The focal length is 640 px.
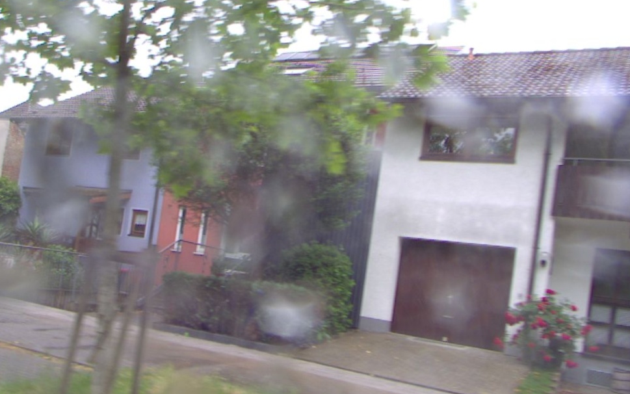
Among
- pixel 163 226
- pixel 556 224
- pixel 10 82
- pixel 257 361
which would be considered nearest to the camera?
pixel 10 82

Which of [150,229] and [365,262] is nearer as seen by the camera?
[365,262]

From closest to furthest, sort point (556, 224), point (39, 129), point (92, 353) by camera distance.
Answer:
point (92, 353), point (556, 224), point (39, 129)

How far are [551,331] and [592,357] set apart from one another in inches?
93.4

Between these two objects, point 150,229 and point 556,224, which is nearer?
point 556,224

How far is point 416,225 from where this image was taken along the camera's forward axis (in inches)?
587

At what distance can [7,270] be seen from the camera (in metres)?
16.7

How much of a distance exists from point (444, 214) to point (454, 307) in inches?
78.1

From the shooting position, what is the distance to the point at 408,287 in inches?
591

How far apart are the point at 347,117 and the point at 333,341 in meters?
8.39

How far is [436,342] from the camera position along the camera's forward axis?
46.9 ft

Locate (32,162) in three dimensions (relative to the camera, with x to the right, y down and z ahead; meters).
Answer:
(-10.79, -1.34, 23.44)

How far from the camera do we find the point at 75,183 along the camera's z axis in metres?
22.4

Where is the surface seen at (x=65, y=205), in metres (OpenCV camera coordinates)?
(-9.86, 0.28, 24.34)

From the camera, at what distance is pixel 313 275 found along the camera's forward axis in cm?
1378

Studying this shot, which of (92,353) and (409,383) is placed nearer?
(92,353)

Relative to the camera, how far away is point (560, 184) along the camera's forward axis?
1382cm

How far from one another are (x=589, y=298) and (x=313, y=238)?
5.96 meters

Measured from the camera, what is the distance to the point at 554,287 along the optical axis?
1482 cm

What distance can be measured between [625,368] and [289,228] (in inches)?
291

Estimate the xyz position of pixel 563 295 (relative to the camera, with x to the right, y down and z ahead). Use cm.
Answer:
(528, 209, 1471)

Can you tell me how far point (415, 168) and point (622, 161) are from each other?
13.0 ft

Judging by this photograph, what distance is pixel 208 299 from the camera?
40.1 ft
